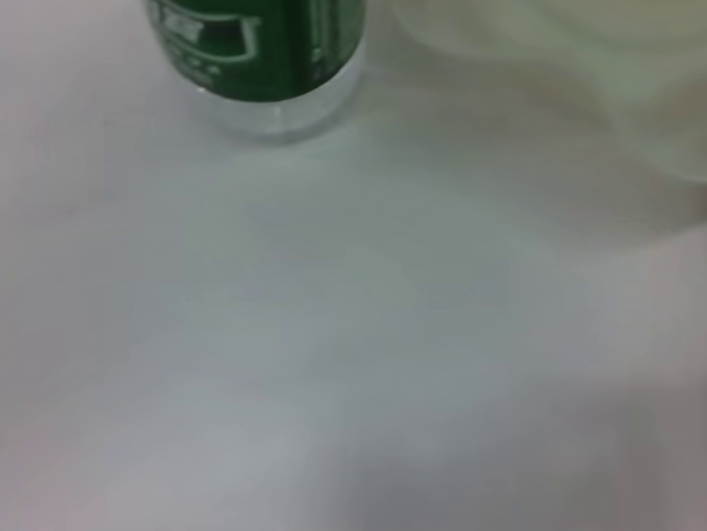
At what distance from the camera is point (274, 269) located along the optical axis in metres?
0.222

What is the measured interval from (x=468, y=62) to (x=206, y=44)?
92mm

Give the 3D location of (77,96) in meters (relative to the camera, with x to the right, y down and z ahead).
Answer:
(-0.085, -0.052, 0.238)

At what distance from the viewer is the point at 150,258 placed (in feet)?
0.732

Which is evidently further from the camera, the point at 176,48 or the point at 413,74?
the point at 413,74

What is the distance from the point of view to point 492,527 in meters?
0.202

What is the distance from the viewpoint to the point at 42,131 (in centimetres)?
23.4

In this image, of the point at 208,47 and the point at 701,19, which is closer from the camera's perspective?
the point at 208,47

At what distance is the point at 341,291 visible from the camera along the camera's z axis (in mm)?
221

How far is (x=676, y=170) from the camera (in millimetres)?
232

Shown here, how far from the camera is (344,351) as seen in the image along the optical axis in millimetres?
216

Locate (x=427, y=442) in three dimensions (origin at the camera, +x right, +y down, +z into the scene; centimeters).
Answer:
(2.0, 4.8, 20.8)

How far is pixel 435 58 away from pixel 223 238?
0.089 m

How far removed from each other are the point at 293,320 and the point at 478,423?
0.194 ft

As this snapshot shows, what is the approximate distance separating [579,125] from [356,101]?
0.069 meters

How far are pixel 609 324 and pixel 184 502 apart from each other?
0.419 feet

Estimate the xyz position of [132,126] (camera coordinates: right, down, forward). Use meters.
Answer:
(-0.068, -0.043, 0.235)

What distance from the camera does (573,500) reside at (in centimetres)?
20.4

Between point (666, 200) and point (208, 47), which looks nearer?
point (208, 47)

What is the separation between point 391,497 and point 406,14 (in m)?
0.149

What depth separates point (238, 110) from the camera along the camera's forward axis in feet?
0.705
